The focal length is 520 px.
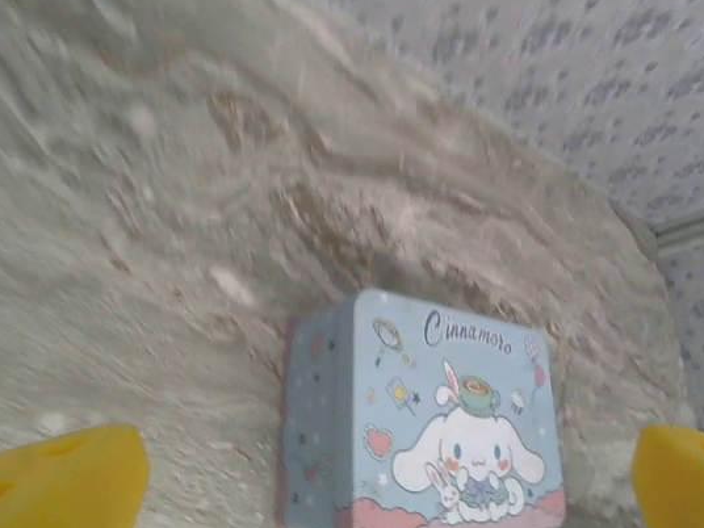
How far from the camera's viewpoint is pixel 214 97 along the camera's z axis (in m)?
0.346

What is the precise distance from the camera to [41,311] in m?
0.250

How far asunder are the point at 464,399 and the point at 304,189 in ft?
0.592

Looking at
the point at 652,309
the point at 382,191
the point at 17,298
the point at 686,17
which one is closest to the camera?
the point at 17,298

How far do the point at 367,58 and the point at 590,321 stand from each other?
373 millimetres

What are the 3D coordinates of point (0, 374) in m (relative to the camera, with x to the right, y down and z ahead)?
(-0.154, 0.049, 0.233)

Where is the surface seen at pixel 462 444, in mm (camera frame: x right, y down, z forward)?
(63, 102, 287)

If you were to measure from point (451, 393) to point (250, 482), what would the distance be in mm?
122

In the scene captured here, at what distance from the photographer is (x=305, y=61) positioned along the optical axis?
409 millimetres

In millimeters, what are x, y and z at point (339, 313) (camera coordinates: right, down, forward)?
(-6, 27, 280)

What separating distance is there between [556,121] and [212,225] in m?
0.448

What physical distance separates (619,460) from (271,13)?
1.773ft

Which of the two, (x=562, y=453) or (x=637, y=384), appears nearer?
(x=562, y=453)

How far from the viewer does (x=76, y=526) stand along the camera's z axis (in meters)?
0.078

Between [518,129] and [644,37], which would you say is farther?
[518,129]

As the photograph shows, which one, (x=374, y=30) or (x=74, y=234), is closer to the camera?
(x=74, y=234)

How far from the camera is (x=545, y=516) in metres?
0.311

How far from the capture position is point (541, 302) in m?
0.517

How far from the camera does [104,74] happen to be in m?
0.303

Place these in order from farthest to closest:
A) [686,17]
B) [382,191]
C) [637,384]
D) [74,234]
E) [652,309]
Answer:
[652,309] > [637,384] > [686,17] > [382,191] > [74,234]

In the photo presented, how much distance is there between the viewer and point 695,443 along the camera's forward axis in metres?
0.077

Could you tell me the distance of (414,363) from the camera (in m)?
0.282

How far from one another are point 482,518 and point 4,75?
34.4 centimetres
